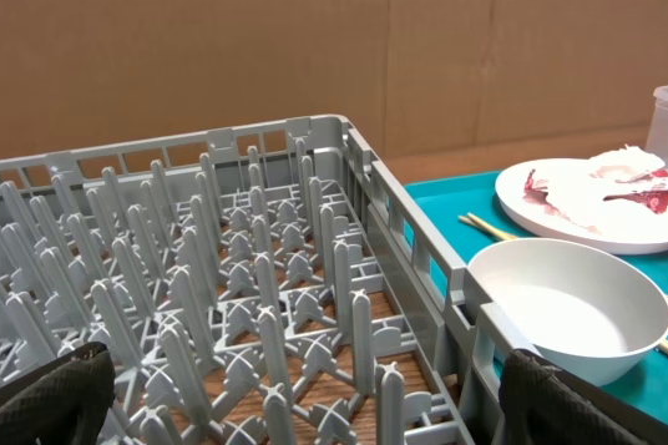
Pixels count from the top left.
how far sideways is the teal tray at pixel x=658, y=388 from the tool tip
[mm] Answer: 222 to the right
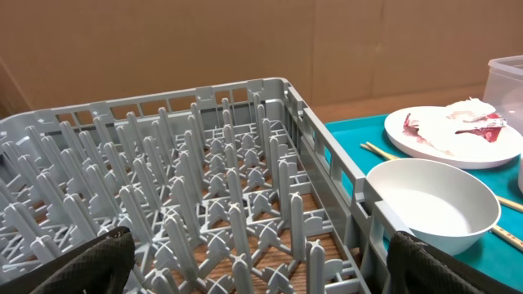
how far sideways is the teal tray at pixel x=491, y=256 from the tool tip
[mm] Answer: 222 to the right
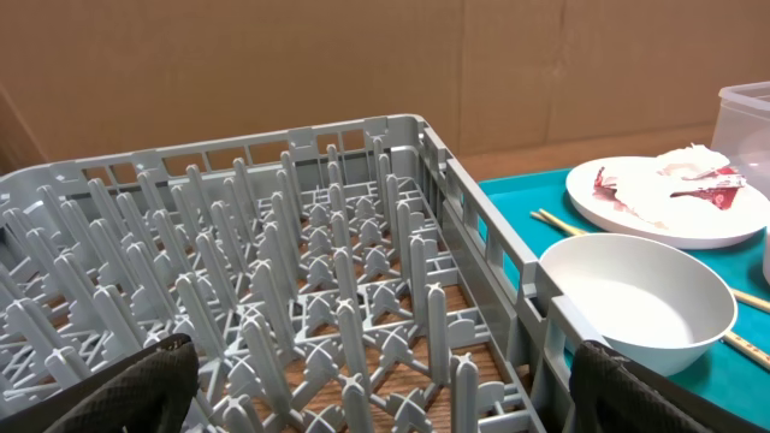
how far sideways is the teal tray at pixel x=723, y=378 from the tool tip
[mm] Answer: 222 to the right
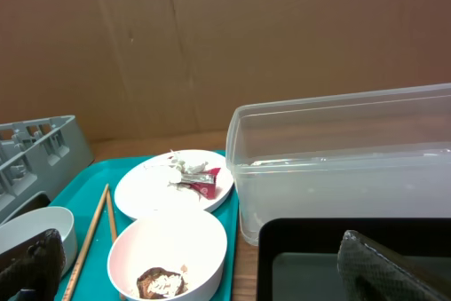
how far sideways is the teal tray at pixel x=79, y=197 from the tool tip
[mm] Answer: 206 to the left
